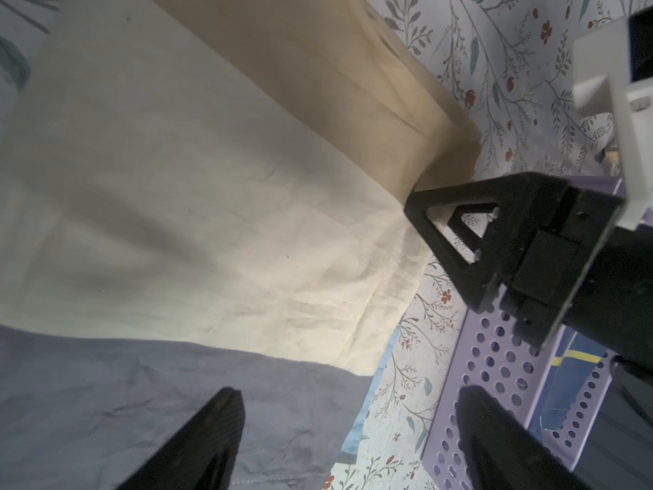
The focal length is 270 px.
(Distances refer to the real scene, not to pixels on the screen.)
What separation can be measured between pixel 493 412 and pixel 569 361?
33.3 cm

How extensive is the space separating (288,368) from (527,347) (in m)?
0.200

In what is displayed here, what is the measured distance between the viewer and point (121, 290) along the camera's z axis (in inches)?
5.22

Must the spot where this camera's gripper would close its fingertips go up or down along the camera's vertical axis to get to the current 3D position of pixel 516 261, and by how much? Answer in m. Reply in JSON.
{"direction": "up", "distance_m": 0.043}

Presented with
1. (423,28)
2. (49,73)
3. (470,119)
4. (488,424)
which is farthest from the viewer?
(470,119)

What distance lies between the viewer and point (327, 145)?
0.157 metres

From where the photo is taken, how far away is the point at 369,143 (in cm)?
16.7

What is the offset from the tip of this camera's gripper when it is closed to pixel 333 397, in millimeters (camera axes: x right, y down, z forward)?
(-1, 61, 119)

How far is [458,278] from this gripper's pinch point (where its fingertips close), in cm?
8.3

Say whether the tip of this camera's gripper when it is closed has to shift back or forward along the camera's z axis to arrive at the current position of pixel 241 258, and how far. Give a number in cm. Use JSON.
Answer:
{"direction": "forward", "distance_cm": 5.7}

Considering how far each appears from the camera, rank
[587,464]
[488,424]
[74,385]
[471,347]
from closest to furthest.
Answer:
1. [488,424]
2. [74,385]
3. [471,347]
4. [587,464]

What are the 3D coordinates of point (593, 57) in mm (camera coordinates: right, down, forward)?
(123, -80, 116)

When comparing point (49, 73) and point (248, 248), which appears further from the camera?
point (248, 248)

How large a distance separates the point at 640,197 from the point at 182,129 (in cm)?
19.5

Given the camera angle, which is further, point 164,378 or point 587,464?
point 587,464

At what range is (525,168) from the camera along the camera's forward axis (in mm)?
260

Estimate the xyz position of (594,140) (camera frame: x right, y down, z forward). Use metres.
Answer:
(0.333, -0.121, 0.314)

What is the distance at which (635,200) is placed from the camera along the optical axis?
0.103 meters

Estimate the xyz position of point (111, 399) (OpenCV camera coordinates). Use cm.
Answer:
(-10.5, 7.1, 14.3)

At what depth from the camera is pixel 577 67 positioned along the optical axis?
0.121 m

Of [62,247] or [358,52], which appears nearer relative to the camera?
[62,247]

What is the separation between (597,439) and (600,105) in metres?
0.714

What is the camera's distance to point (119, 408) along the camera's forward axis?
14.6 cm

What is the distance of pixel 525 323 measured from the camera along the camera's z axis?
113 mm

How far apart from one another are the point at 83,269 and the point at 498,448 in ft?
0.533

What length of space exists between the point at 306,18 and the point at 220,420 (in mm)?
164

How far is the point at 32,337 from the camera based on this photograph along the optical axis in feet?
0.403
